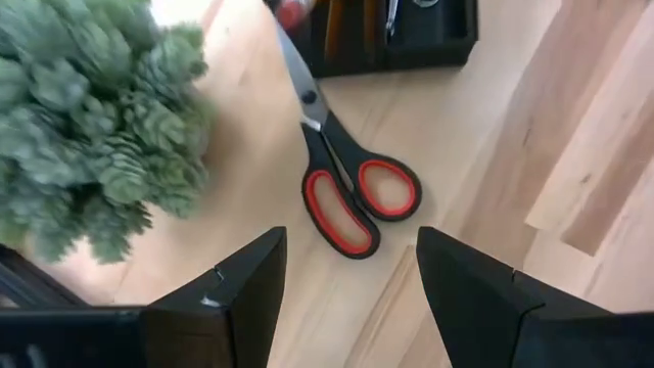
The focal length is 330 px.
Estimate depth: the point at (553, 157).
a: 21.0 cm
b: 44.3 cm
a: 21.0 cm
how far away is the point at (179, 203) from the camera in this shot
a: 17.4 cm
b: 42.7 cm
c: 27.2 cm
a: 17.4 cm
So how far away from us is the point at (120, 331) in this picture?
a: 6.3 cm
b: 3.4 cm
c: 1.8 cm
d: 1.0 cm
b: 3.4 cm
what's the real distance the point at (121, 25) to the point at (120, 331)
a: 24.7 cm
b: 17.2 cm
b: 17.2 cm
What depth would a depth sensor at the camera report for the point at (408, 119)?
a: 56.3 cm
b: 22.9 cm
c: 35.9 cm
b: 22.9 cm
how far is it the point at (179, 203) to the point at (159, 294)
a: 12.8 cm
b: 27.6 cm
a: 12.8 cm
